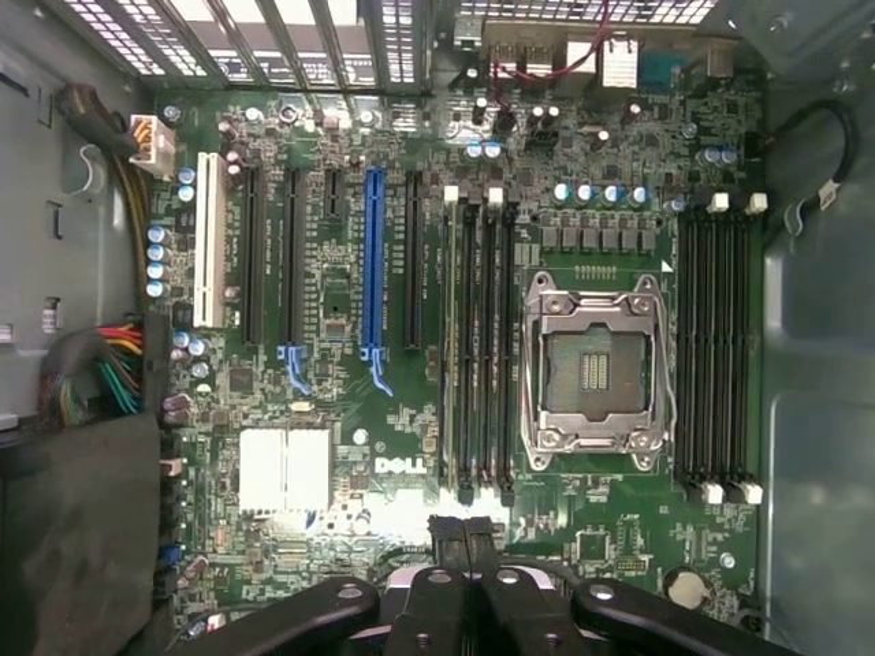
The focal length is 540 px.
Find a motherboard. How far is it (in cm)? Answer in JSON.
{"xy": [451, 304], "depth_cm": 28.4}
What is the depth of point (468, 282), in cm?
28.4
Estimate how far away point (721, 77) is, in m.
0.266
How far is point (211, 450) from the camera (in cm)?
28.0
